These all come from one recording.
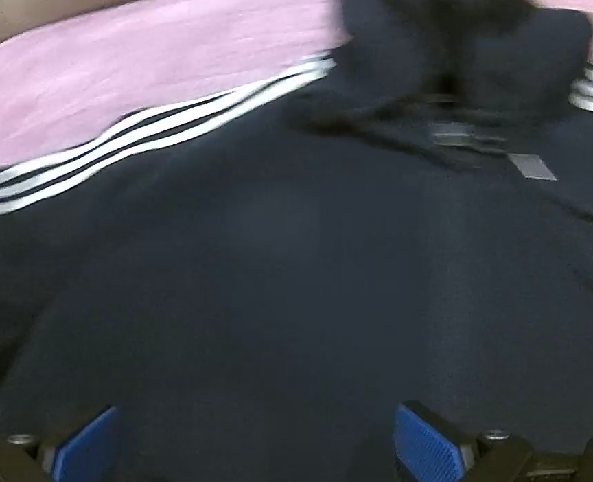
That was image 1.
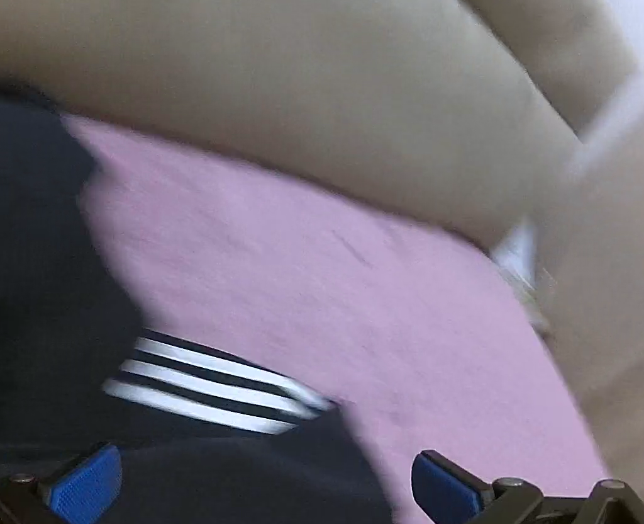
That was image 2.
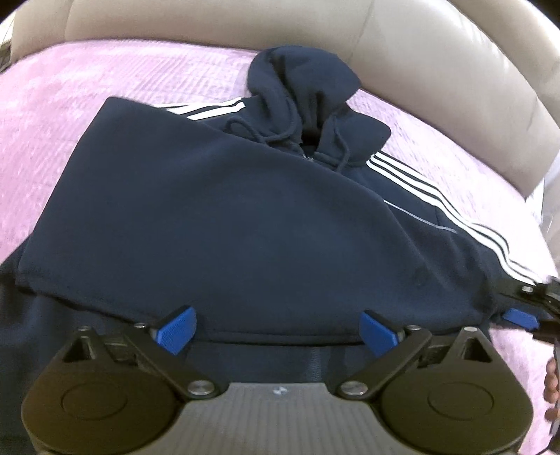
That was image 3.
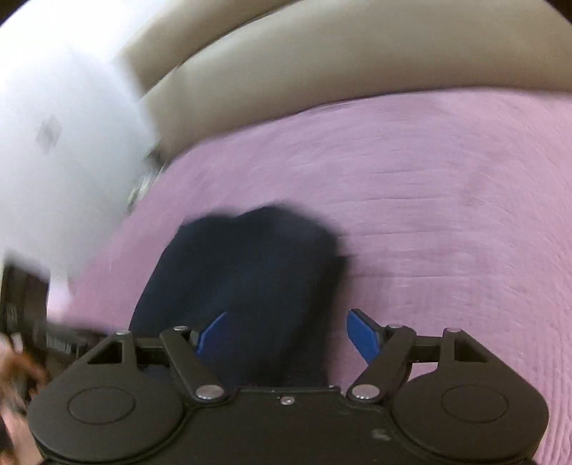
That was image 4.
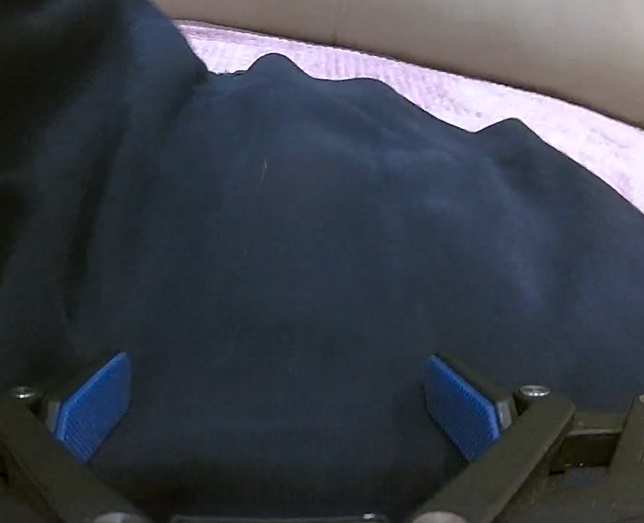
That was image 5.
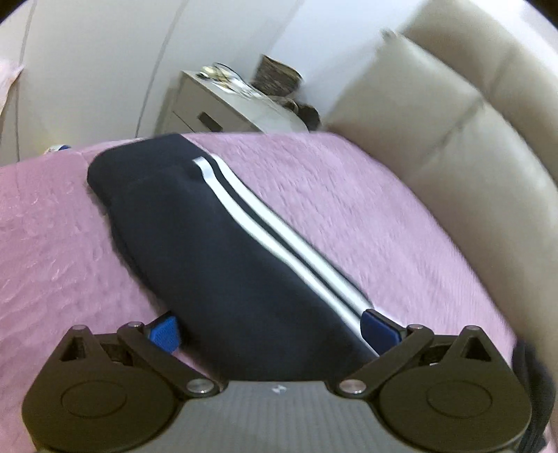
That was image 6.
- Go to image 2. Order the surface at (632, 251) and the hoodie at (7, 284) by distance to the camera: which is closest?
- the hoodie at (7, 284)
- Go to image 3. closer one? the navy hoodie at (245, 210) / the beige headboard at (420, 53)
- the navy hoodie
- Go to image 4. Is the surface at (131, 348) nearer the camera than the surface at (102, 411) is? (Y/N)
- N
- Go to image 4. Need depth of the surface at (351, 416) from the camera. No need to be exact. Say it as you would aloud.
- five centimetres
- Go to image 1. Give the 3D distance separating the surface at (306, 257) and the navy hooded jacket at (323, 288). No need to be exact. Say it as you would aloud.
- two centimetres
